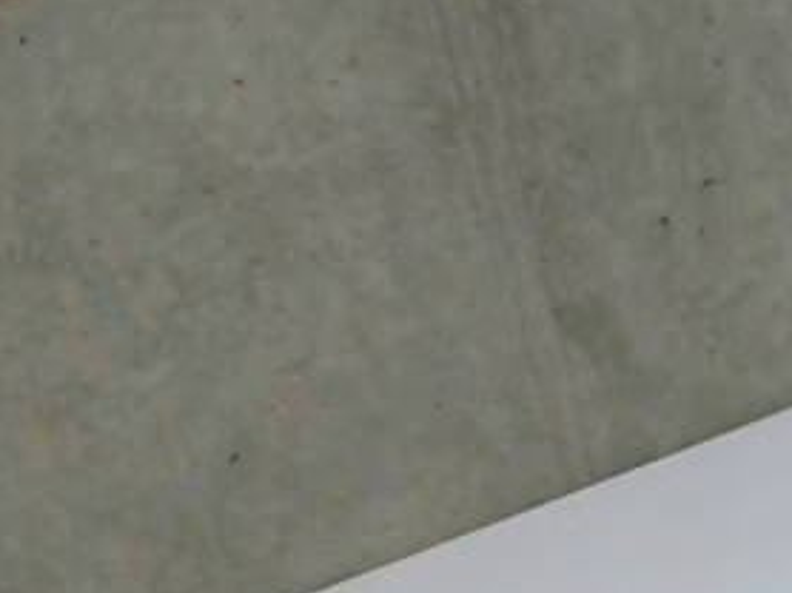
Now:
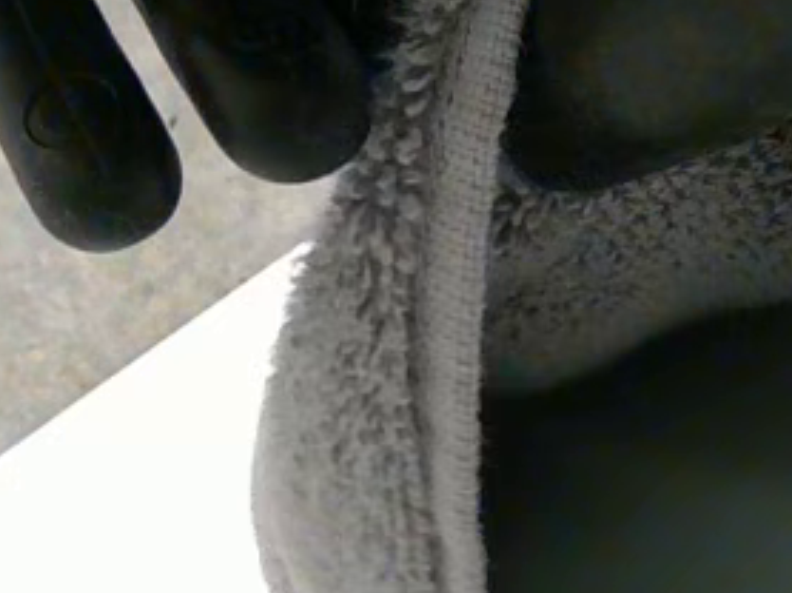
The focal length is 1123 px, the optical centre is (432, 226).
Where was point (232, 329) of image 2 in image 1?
out of view
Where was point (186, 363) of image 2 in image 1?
out of view
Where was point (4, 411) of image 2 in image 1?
out of view
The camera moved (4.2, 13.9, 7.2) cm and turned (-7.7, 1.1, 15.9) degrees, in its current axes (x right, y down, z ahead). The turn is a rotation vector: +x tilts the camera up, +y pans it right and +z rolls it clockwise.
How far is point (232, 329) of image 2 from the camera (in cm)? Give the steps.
Match in image 1: out of view, so can't triangulate
Estimated depth ~ 59.8 cm
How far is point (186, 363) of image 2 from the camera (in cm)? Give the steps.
Match in image 1: out of view, so can't triangulate
Estimated depth ~ 59.3 cm
